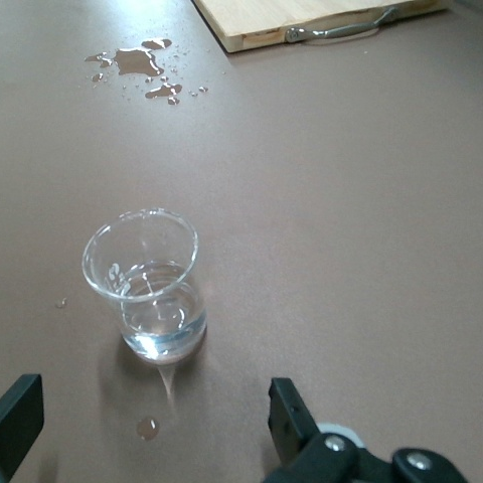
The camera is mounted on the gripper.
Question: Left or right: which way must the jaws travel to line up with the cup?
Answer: left

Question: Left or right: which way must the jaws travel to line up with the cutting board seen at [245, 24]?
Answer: right

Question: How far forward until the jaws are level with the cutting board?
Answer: 26.5 cm

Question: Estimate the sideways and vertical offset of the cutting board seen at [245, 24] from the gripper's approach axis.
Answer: 7.4 cm right and 25.6 cm up

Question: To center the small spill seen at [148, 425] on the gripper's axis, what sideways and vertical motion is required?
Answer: 0.6 cm left and 2.1 cm down

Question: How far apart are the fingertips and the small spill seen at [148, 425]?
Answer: 2.3 cm

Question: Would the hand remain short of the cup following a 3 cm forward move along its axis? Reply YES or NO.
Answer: YES

